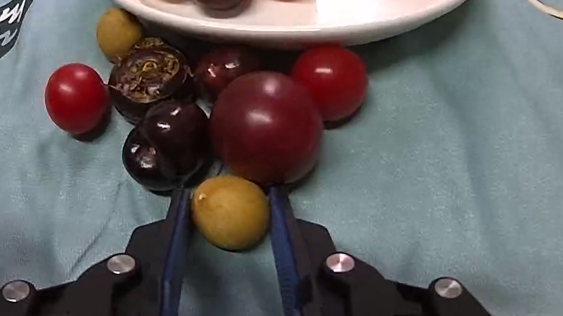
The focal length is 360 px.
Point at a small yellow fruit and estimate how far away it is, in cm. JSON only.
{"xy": [229, 213], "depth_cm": 11.0}
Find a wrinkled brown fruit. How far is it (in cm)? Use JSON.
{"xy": [149, 80], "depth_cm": 15.0}
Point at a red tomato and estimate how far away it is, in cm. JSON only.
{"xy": [77, 99], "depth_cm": 14.7}
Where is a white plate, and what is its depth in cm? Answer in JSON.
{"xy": [296, 33], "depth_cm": 13.2}
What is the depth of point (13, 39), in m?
0.220
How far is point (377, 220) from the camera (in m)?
0.118
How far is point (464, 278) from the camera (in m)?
0.098
